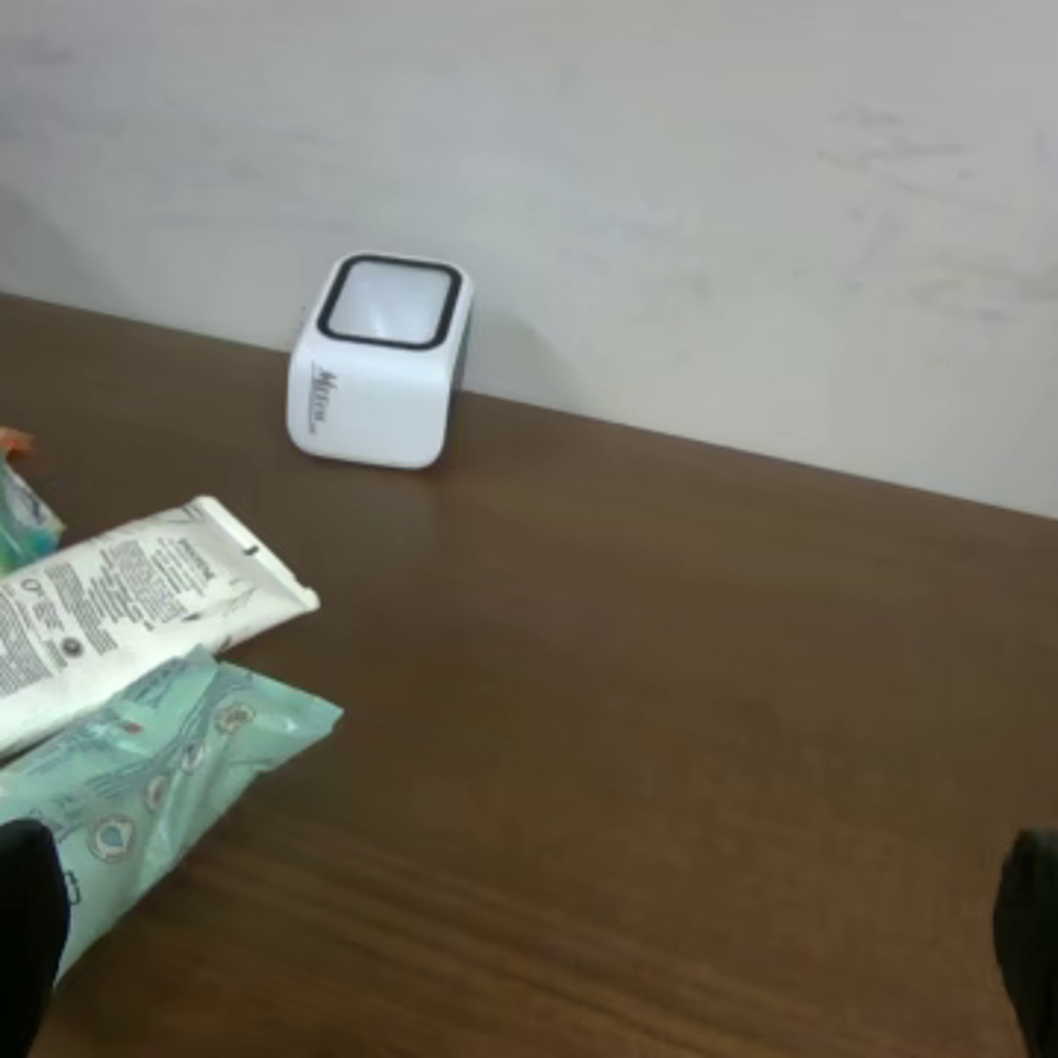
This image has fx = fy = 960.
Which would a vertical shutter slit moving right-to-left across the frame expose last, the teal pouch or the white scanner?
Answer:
the teal pouch
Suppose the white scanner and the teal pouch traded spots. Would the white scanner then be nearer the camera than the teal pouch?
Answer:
yes
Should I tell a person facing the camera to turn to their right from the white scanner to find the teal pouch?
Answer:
yes
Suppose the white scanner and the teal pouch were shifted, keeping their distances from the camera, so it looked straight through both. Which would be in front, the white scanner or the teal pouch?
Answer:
the teal pouch
